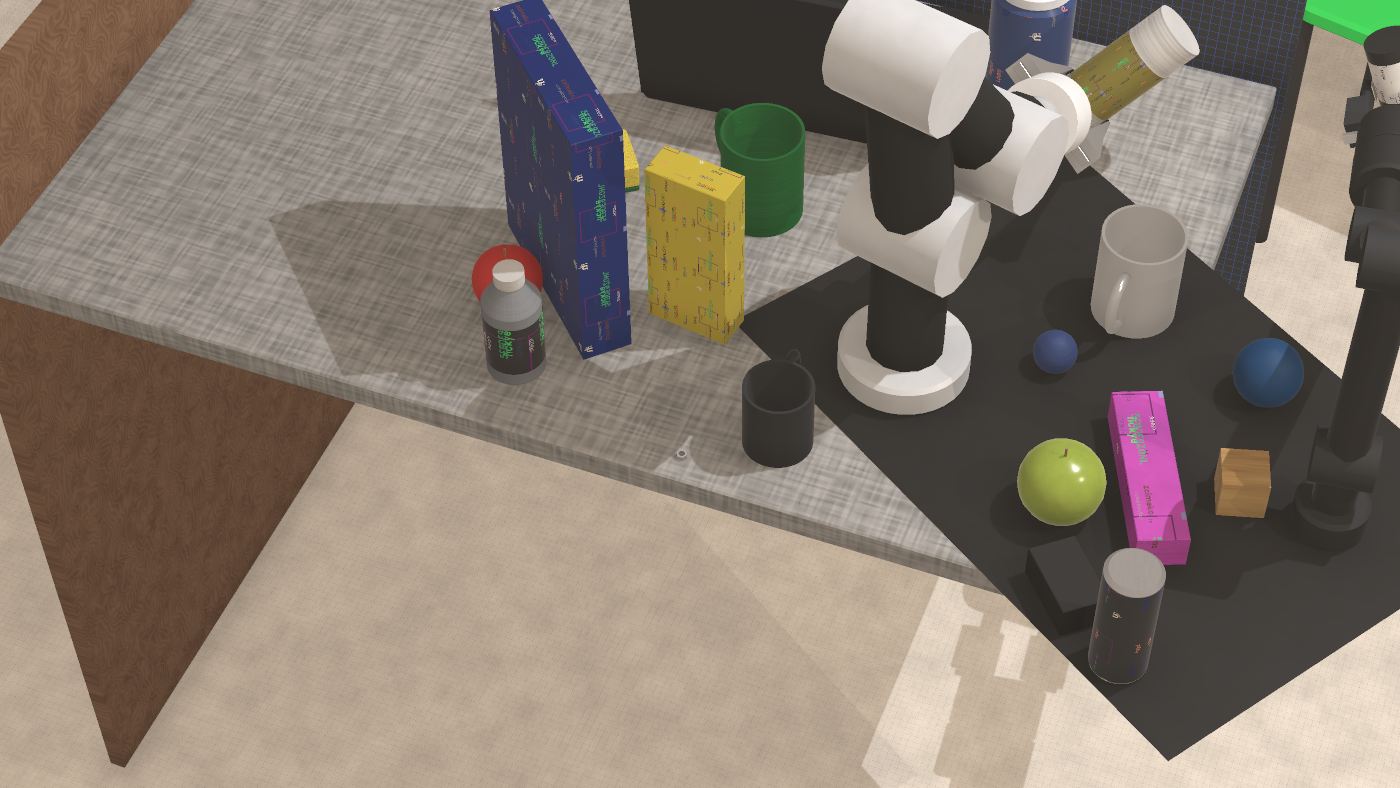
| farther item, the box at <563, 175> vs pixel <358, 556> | Pixel <358, 556>. |
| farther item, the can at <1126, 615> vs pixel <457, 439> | Pixel <457, 439>. |
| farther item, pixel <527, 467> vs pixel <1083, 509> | Pixel <527, 467>. |
